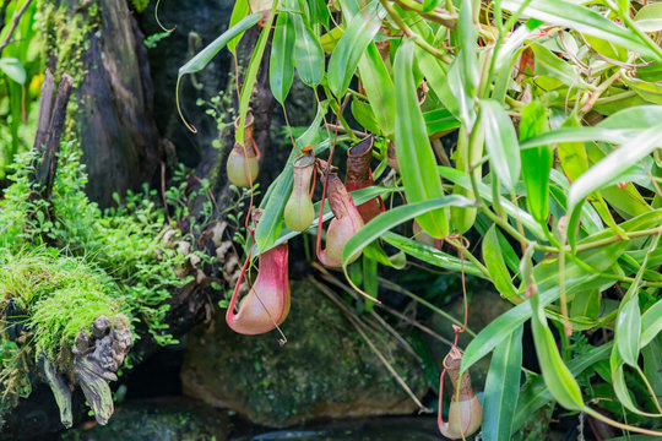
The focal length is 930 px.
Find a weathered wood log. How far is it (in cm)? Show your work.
Location: (53, 139)
Endpoints: (42, 196), (65, 74)
Size in pixels = sqrt((65 - 42)^2 + (196 - 74)^2) = 124 px
Physical size ≈ 21.4 cm
Distance from the camera = focal length * physical size / size in pixels = 930 * 21.4 / 124 = 160.5 cm
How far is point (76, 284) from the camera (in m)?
1.535
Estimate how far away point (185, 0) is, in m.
2.083
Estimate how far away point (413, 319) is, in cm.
209.3
